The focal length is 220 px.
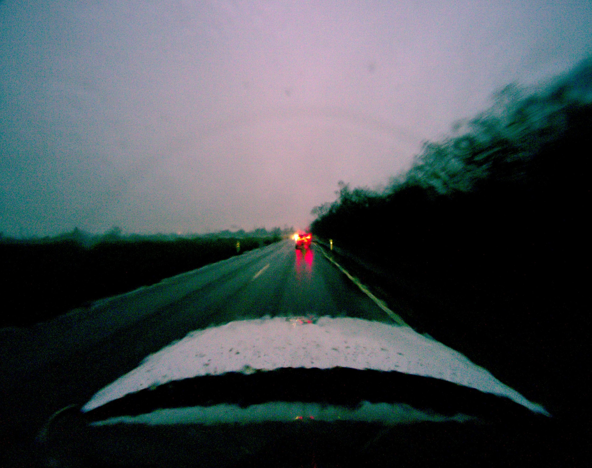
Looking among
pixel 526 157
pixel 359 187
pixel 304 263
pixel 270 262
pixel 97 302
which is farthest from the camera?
pixel 359 187

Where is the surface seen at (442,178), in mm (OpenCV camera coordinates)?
(7805, -2935, 12171)

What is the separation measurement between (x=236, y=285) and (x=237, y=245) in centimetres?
1462

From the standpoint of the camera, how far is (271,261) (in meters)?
11.3

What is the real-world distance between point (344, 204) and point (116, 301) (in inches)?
1111

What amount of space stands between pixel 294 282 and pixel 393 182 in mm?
16831

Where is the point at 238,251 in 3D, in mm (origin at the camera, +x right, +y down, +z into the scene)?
(-5759, 1734, 20769)

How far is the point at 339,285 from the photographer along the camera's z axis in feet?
21.1

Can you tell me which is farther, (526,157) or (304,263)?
(304,263)

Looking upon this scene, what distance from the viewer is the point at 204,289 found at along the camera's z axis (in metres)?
6.54

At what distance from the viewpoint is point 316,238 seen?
78.6 ft

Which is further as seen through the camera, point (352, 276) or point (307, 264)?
point (307, 264)

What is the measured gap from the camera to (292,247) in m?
23.9

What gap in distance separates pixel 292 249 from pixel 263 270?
1441 cm

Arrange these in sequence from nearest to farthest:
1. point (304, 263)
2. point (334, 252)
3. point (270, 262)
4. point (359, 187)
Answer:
point (270, 262) → point (334, 252) → point (304, 263) → point (359, 187)

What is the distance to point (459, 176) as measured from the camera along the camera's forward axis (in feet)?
33.5

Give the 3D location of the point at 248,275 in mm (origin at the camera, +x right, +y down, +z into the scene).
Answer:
(-1914, 1562, 8181)

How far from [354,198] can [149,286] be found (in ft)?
87.1

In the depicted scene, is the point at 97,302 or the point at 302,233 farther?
the point at 302,233

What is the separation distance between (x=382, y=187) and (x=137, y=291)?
64.1ft

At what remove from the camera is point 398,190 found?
1825 centimetres

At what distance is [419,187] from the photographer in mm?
13059

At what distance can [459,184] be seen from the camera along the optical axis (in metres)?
10.9
